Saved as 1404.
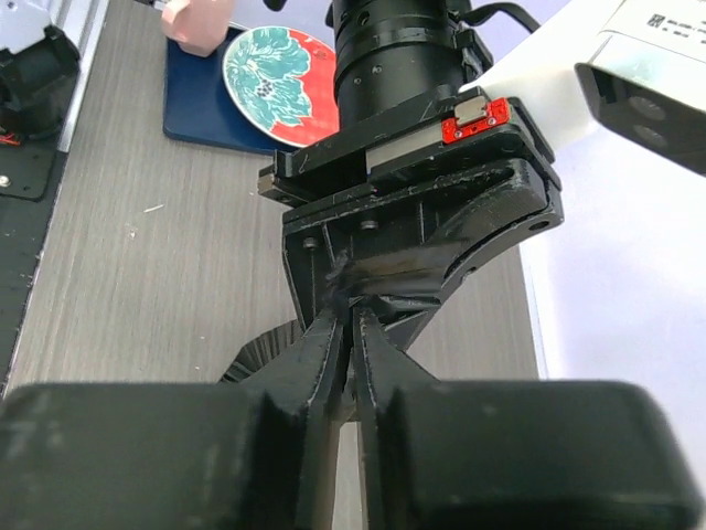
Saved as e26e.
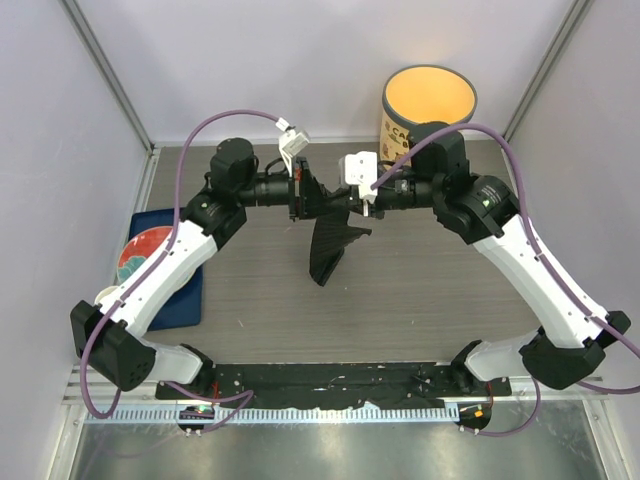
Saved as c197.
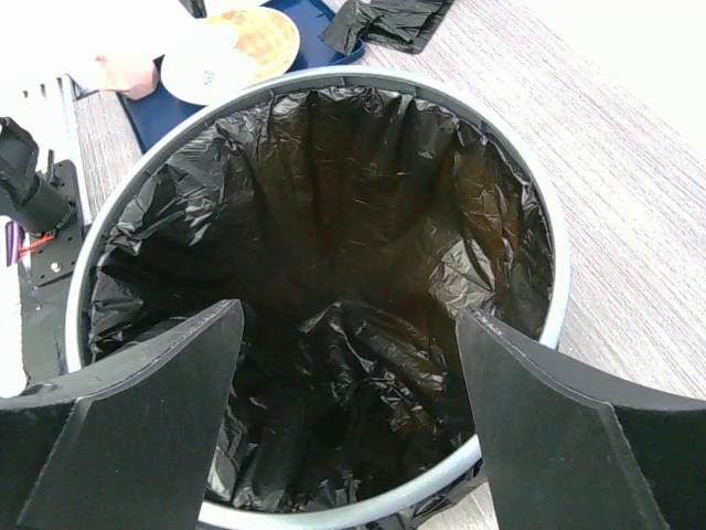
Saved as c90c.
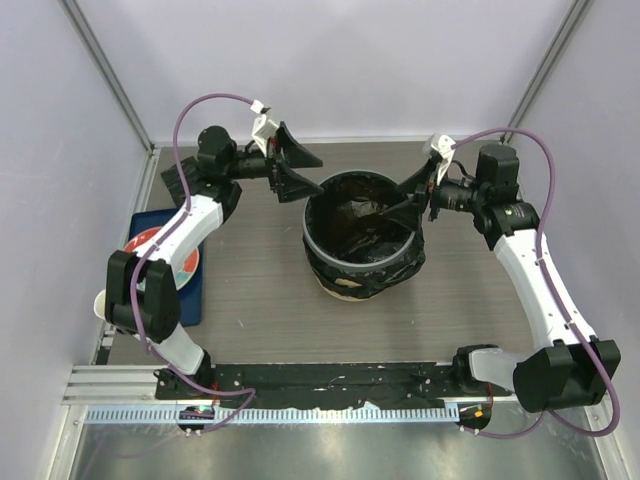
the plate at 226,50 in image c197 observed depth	68.2 cm.
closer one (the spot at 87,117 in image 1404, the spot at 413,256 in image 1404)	The spot at 413,256 in image 1404.
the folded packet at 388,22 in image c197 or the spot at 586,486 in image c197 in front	The spot at 586,486 in image c197.
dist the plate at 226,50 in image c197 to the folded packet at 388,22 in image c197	25.9 cm.
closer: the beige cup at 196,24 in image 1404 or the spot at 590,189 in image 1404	The beige cup at 196,24 in image 1404.
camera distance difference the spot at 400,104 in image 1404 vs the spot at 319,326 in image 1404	2.1 cm.
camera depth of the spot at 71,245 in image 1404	47.2 cm.
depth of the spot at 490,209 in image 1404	13.4 cm.
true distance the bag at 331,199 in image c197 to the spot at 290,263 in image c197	7.0 cm.
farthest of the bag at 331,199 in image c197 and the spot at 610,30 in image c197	The spot at 610,30 in image c197.
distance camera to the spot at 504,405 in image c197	10.6 cm.
